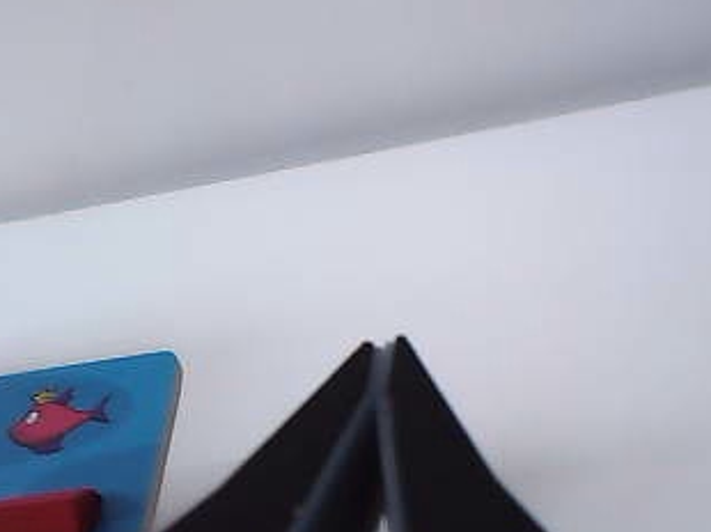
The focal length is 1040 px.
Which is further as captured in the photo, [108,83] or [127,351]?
[108,83]

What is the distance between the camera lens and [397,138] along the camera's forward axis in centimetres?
61.4

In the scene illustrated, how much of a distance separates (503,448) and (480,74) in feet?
0.972

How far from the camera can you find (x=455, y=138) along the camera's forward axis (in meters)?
0.586

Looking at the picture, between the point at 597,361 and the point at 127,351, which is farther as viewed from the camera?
the point at 127,351

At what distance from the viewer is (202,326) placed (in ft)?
1.534

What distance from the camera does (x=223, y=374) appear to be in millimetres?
430

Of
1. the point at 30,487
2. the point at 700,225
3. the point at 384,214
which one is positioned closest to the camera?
the point at 30,487

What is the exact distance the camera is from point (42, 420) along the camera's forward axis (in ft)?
1.056

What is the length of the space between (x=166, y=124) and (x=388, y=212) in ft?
0.572

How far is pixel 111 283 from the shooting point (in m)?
0.528

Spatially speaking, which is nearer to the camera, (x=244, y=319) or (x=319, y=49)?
(x=244, y=319)

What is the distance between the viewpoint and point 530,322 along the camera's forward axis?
0.407 meters

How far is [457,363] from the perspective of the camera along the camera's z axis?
396mm

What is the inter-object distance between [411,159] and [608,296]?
7.60 inches

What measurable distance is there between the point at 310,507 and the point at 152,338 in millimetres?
398

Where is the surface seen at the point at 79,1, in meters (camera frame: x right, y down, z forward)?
(-0.155, -0.149, 0.593)

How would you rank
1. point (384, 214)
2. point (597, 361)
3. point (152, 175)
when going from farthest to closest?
point (152, 175) > point (384, 214) > point (597, 361)

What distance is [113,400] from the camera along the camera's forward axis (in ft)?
1.049

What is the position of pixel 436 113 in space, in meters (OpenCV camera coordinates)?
(0.047, -0.089, 0.604)

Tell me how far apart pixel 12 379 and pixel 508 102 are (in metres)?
0.349

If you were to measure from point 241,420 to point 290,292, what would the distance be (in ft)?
0.298

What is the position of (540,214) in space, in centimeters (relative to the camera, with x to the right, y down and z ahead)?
(8.6, -2.4, 48.2)
